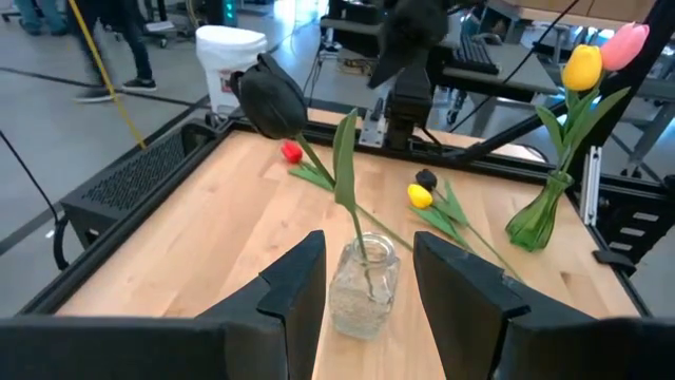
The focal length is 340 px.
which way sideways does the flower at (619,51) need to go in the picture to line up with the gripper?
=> left
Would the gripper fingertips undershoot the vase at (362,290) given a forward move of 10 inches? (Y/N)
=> N
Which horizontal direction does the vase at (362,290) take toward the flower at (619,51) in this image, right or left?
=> right
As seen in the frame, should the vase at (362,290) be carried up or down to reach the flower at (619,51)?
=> up
